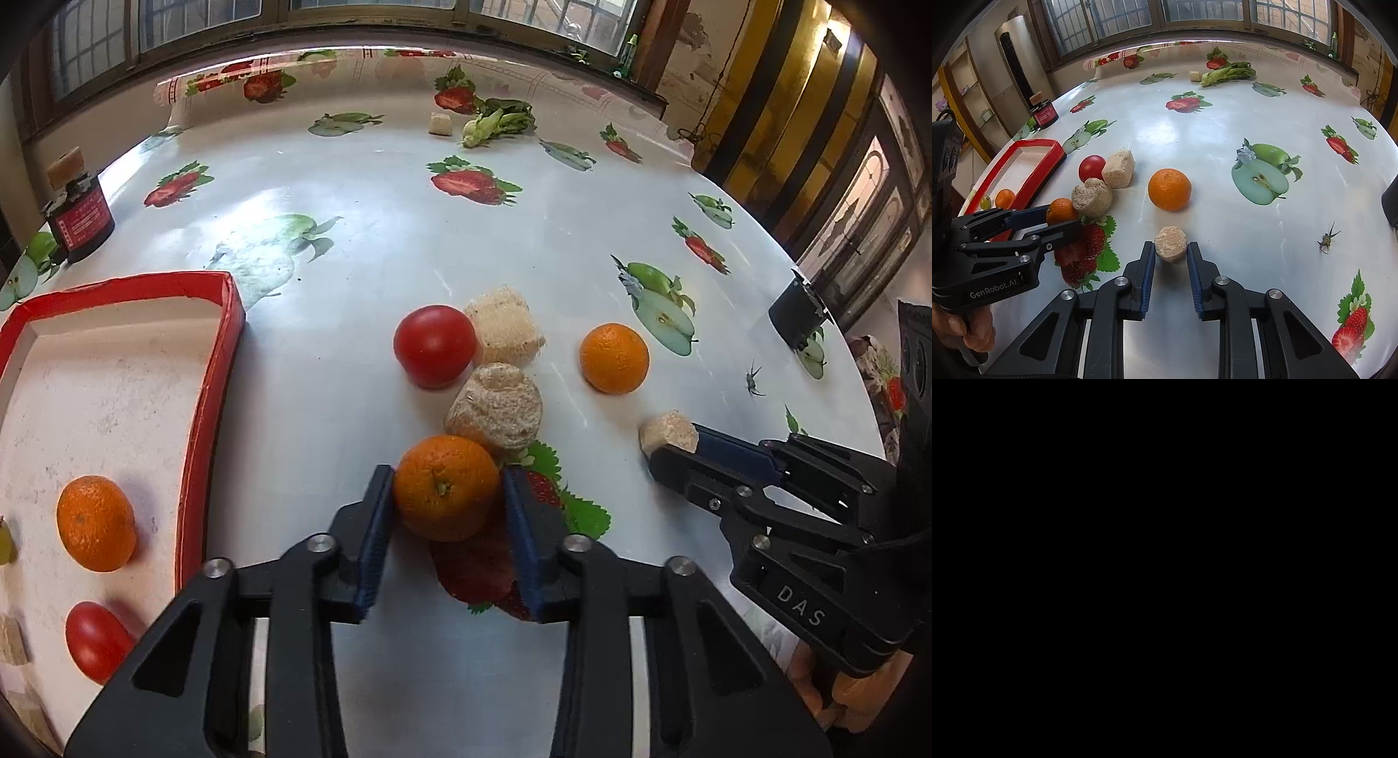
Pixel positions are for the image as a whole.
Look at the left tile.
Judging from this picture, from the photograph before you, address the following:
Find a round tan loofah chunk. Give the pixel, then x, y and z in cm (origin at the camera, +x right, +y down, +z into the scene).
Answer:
[497, 412], at (1.7, 1.0, 12.2)

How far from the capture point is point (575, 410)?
0.524ft

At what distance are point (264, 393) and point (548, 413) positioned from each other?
12.5 cm

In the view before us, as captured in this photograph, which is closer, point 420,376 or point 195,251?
point 420,376

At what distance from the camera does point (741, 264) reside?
1.052 feet

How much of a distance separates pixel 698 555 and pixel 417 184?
303 mm

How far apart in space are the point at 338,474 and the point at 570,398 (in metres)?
0.11

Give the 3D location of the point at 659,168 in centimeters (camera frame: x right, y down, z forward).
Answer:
(34.9, -35.2, 43.9)

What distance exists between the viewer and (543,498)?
0.13 meters

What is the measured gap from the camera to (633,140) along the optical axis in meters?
0.45

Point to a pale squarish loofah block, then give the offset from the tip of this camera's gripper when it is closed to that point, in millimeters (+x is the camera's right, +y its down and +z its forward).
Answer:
(505, 326), offset (24, -58, 14)

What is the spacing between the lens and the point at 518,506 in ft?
0.31

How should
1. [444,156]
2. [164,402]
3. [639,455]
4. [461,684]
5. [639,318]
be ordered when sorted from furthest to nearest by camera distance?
1. [444,156]
2. [639,318]
3. [639,455]
4. [164,402]
5. [461,684]

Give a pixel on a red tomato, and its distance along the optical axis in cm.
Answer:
(434,345), 13.5 cm

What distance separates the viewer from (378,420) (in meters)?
0.14

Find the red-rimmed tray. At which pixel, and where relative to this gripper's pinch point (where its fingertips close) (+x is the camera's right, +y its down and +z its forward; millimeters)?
[211,374], offset (-83, -38, -23)

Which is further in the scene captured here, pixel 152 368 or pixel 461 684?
pixel 152 368

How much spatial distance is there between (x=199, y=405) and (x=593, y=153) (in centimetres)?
51.1

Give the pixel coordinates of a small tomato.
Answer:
[96, 642]

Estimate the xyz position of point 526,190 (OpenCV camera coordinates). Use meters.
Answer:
(0.068, -0.164, 0.271)

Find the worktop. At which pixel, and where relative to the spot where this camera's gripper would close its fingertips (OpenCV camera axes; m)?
(379, 192), offset (-0.049, -0.172, 0.101)

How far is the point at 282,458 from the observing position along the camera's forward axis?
0.12 metres

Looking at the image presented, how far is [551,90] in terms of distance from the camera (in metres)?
0.38
